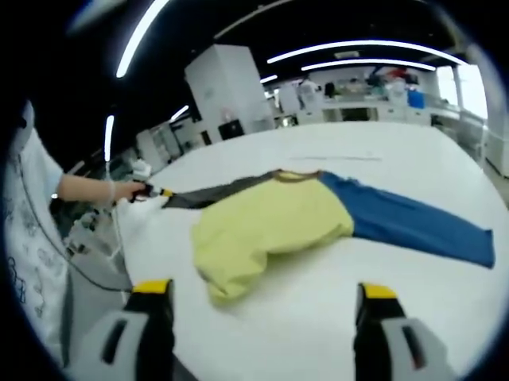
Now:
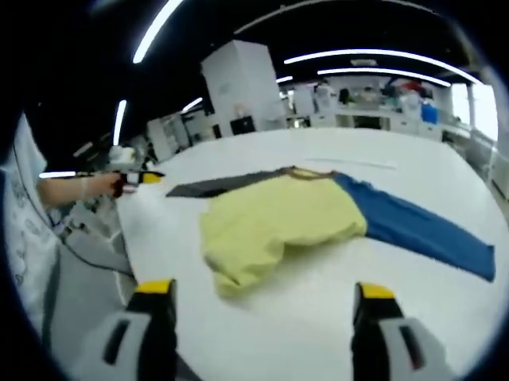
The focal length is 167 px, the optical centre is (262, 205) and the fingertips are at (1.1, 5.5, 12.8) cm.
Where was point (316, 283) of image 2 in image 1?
[304, 288]
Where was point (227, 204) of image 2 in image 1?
[217, 213]
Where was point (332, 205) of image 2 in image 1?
[318, 207]
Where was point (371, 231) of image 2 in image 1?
[358, 230]
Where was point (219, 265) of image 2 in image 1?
[210, 276]
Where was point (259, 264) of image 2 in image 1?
[246, 274]
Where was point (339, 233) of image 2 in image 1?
[325, 236]
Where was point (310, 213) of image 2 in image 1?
[296, 217]
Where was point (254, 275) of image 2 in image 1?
[241, 285]
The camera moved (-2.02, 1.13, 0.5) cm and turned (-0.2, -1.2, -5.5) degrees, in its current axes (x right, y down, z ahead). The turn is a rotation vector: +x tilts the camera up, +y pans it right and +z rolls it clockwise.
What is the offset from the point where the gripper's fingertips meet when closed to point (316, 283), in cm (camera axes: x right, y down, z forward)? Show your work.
Same point in image 1: (304, 288)
Lens distortion: too large to triangulate
Depth by eye ~ 17.7 cm
Right of the camera ~ 6.5 cm
Down from the camera ~ 9.4 cm
Offset = (right, down, depth) - fingertips = (6.5, 9.4, 17.7) - (1.1, 5.5, 12.8) = (5.4, 3.9, 4.9) cm
If I closed now, would that point be between the fingertips? no
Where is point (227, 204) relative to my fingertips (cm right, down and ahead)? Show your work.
Same point in image 1: (217, 213)
Lens distortion: small
Without the rotation = (217, 213) rotated by (0.2, 1.2, 5.5) degrees = (220, 208)
Parallax in x = 220 - 227 = -7 px, too small to triangulate
Depth by eye ~ 37.5 cm
Right of the camera ~ -7.9 cm
Down from the camera ~ -0.4 cm
Offset = (right, down, depth) - fingertips = (-7.9, -0.4, 37.5) - (1.1, 5.5, 12.8) = (-9.0, -5.9, 24.7) cm
If I closed now, would that point be between the fingertips? no
